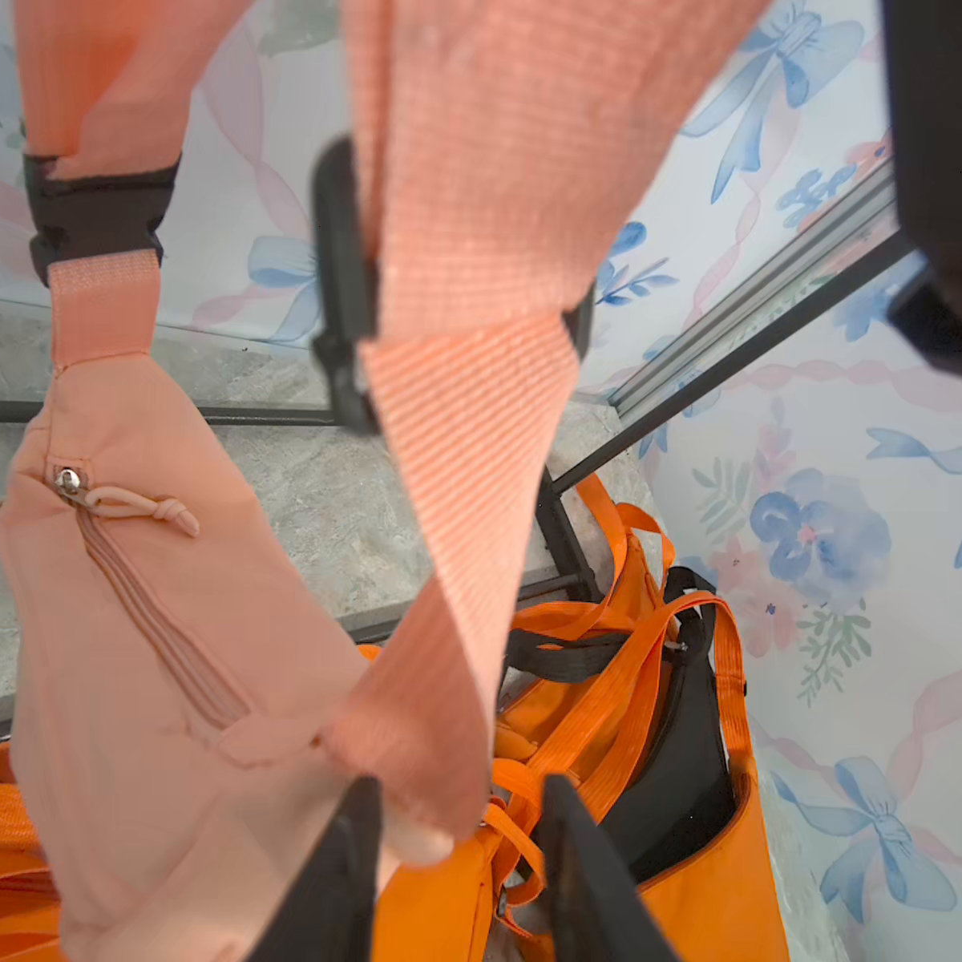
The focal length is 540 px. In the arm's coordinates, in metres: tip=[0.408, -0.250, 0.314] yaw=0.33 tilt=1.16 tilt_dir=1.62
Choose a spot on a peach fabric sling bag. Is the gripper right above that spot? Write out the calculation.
Peach fabric sling bag: pixel (171, 665)
Where the gripper would land: (464, 795)
Offset right in the picture ≈ -0.046 m
Offset up in the picture ≈ 0.036 m
Picture right, in the arm's axes = (cos(yaw), sin(yaw)) = (cos(0.33), sin(0.33)) = (0.946, 0.324)
Picture up, in the arm's axes = (-sin(yaw), cos(yaw)) = (-0.324, 0.946)
Move = offset right × picture right + offset up × picture up = -0.046 × (0.946, 0.324) + 0.036 × (-0.324, 0.946) = (-0.055, 0.019) m
New position = tip + move = (0.408, -0.250) + (-0.055, 0.019) = (0.353, -0.231) m
Distance to move = √((-0.055)² + 0.019²) = 0.058 m
Lined up (within 0.02 m)? 0.058 ≥ 0.02, so no
